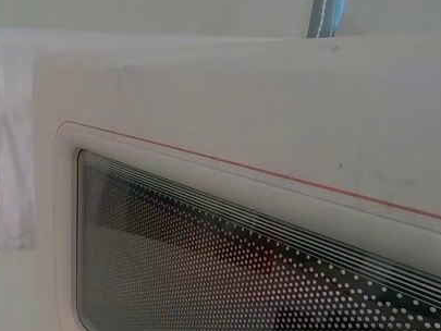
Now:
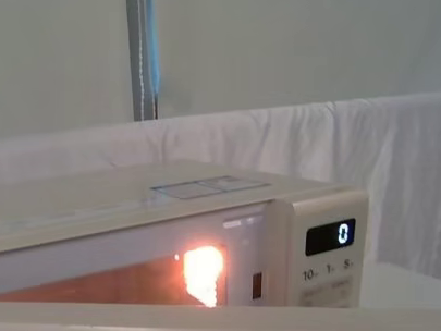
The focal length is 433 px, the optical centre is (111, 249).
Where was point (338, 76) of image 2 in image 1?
out of view
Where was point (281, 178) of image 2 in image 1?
out of view
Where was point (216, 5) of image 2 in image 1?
out of view
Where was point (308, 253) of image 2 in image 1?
out of view
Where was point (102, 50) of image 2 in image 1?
out of view
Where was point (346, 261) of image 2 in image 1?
out of view
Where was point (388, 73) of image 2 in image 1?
out of view
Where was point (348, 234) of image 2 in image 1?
out of view
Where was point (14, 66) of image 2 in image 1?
out of view
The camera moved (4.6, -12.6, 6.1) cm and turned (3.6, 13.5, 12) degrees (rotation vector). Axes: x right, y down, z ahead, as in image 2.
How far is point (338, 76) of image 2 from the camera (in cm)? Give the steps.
Match in image 1: out of view, so can't triangulate
Depth by eye: about 103.6 cm
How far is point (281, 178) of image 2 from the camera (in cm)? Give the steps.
Match in image 1: out of view, so can't triangulate
Depth by eye: about 41.1 cm
